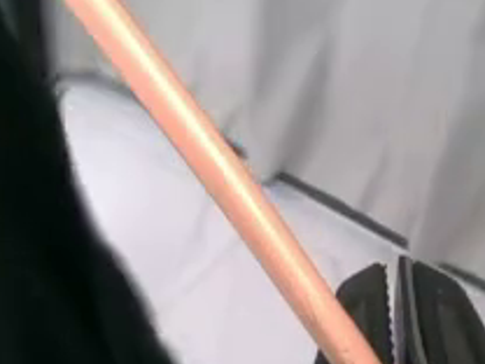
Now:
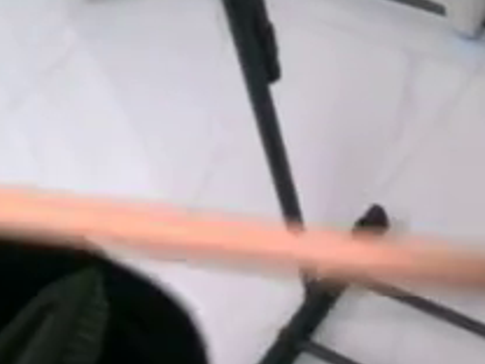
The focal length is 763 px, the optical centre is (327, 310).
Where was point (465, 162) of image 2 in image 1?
[241, 299]
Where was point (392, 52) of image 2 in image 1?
[191, 183]
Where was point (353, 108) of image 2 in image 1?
[144, 229]
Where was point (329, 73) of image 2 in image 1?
[127, 191]
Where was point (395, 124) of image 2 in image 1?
[182, 252]
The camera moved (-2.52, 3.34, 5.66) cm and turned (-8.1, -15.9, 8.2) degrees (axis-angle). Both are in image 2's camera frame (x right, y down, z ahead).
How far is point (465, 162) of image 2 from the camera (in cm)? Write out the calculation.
Same point in image 1: (241, 299)
Lens distortion: small
Corrected for the turn = (241, 299) rotated by (8.1, 15.9, -8.2) degrees = (445, 187)
Shift in y = 187 - 162 = 25 px
Pixels from centre = 187 - 310 = -123 px
Depth = (focal length × move down - pixels from centre × move ahead) / shift = (763 × 3.34 - (-123) × 5.66) / 25 = (2548.42 - (-696.18)) / 25 = 3244.6 / 25 = 129.8 cm
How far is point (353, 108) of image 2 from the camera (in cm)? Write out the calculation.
Same point in image 1: (144, 229)
Lens distortion: small
Corrected for the turn = (144, 229) rotated by (8.1, 15.9, -8.2) degrees = (340, 133)
Shift in y = 133 - 108 = 25 px
Pixels from centre = 133 - 310 = -177 px
Depth = (focal length × move down - pixels from centre × move ahead) / shift = (763 × 3.34 - (-177) × 5.66) / 25 = (2548.42 - (-1001.82)) / 25 = 3550.24 / 25 = 142.0 cm
